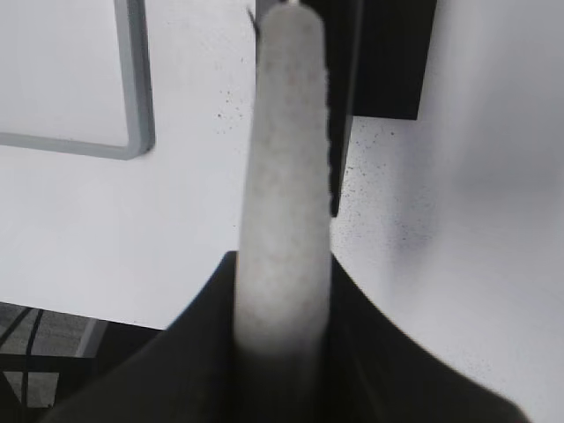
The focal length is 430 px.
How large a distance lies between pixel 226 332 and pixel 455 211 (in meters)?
0.171

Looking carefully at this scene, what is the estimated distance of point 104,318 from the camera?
0.301m

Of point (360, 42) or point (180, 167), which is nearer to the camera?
point (360, 42)

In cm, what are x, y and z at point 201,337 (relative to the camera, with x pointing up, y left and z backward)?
(-2.5, 1.5, -7.8)

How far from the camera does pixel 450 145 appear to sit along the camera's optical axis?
206 millimetres

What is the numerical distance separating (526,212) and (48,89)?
0.821 feet

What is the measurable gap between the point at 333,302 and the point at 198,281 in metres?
0.196

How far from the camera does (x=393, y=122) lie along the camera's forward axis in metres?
0.207

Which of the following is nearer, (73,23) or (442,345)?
(73,23)

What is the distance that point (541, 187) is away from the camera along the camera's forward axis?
8.16 inches

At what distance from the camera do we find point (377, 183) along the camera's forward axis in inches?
8.73

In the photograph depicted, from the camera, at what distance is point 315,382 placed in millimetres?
84

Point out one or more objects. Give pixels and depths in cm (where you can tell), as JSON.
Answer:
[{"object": "black stand", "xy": [388, 62], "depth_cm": 19.1}, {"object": "handle", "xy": [286, 176]}]

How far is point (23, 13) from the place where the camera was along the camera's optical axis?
0.211 metres

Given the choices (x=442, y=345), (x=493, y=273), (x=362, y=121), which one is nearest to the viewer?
(x=362, y=121)

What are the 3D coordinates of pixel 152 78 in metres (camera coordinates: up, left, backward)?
(0.059, 0.067, -0.220)

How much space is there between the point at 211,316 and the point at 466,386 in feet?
0.151

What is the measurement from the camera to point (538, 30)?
179 mm
